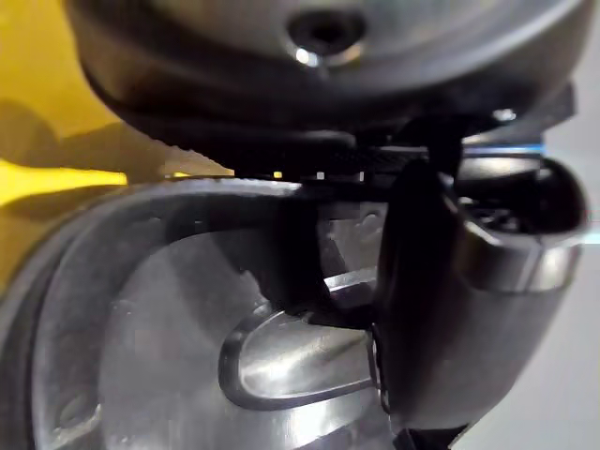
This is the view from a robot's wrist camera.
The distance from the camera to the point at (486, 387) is 63 millimetres.
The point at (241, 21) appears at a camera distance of 40 millimetres.
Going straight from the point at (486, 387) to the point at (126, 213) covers 95 millimetres.
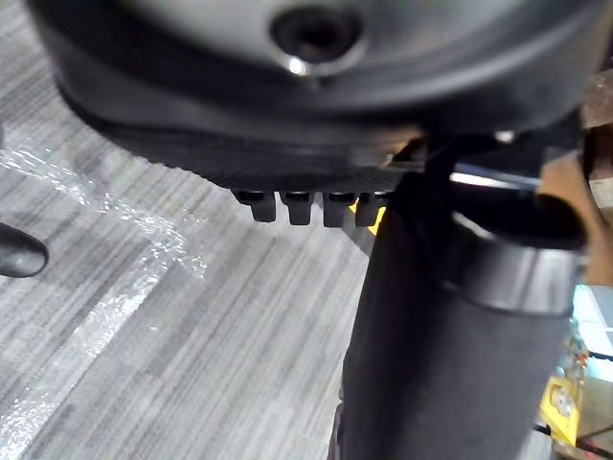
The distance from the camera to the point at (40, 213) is 509 millimetres.
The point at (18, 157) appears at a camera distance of 501 millimetres.
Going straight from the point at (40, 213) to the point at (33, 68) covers 281 millimetres.
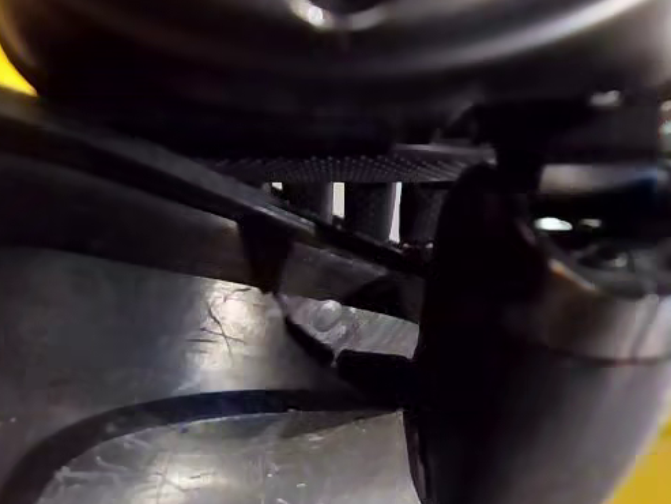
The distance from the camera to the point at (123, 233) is 63 millimetres.
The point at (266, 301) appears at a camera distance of 73 millimetres.
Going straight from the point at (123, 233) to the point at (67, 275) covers 11 millimetres.
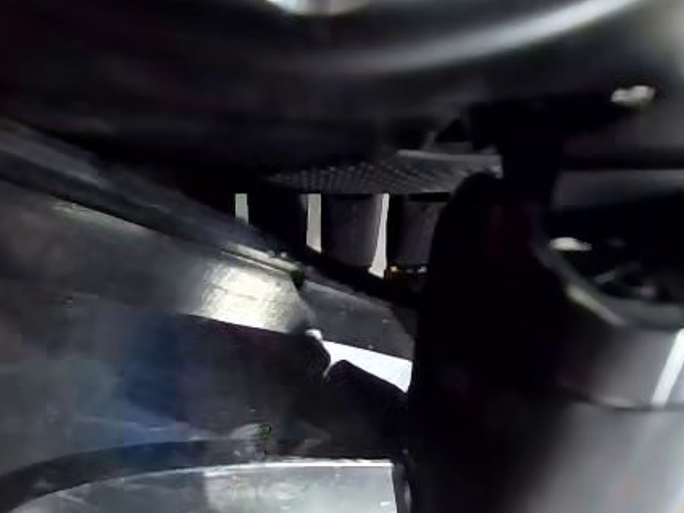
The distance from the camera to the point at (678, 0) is 54 millimetres.
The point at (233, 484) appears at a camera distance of 73 millimetres.
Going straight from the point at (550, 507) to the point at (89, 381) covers 64 millimetres.
